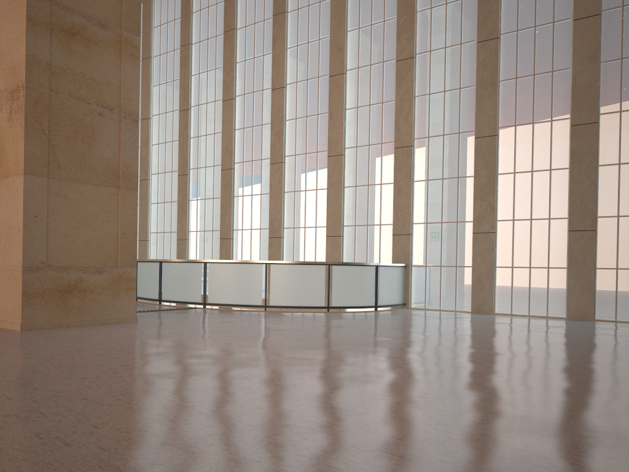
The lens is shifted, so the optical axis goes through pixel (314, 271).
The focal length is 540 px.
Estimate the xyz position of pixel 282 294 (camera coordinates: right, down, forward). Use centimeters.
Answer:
(-110, 80, 1884)

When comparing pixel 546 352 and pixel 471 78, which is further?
pixel 471 78

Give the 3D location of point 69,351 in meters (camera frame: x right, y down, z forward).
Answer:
(-4.29, 1.39, 9.53)

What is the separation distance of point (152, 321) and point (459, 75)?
14.4m

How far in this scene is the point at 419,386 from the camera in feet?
23.6

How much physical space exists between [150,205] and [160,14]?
10.8 metres

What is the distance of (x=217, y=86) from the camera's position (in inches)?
1107

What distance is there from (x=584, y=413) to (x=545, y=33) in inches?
663

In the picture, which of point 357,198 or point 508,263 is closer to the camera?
point 508,263

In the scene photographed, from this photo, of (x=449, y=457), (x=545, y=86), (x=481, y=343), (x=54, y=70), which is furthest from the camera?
(x=545, y=86)

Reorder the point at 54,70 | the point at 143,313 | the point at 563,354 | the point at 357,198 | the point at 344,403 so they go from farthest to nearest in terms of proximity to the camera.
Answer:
the point at 357,198 > the point at 143,313 > the point at 54,70 > the point at 563,354 > the point at 344,403

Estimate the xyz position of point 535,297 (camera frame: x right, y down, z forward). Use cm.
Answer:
(769, 88, 1887)

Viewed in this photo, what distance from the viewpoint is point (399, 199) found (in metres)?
21.8

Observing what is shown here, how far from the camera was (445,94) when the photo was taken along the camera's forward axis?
68.3 ft

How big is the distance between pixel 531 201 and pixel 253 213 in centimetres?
1299

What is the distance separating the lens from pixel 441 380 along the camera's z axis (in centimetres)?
759

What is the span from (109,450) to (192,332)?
808 cm

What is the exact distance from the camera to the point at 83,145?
13376 mm

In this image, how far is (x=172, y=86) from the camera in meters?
30.2

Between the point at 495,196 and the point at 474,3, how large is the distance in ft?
24.0

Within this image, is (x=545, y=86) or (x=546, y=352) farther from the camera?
(x=545, y=86)

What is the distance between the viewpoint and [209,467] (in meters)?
4.16

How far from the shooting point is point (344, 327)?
14302mm
